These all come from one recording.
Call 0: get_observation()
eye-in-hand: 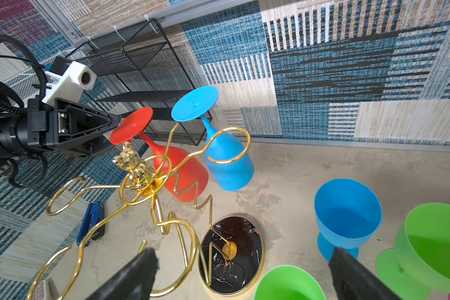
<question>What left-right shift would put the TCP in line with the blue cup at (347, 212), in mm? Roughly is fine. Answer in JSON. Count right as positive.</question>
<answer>{"right_mm": 177}</answer>
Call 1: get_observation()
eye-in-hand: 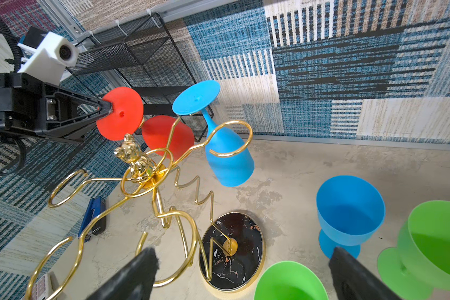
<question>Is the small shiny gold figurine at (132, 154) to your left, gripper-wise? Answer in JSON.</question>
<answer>{"estimate": true}</answer>
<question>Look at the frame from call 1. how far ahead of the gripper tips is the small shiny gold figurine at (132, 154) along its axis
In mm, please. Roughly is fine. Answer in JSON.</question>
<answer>{"estimate_mm": 108}</answer>
